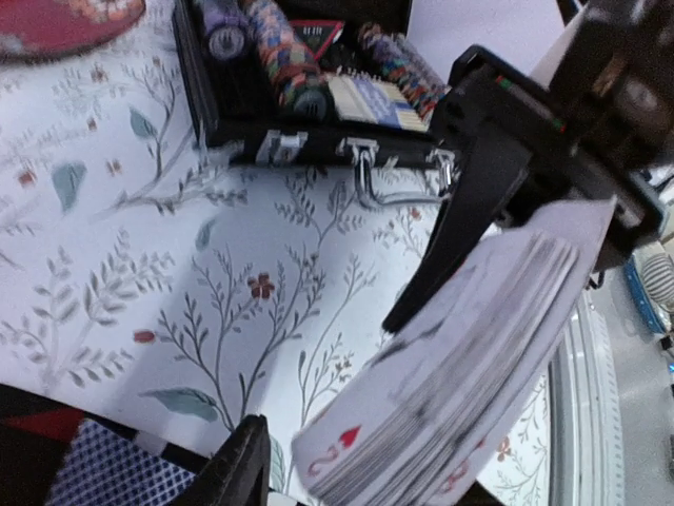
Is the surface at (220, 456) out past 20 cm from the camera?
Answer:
No
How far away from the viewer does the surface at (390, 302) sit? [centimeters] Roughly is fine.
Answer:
Approx. 21 cm
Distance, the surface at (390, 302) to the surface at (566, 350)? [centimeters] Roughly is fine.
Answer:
Approx. 22 cm
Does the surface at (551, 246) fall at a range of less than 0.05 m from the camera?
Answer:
No
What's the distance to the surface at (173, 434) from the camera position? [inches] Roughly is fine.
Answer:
Approx. 5 in
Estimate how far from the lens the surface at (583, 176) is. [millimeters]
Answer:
Approx. 100 mm
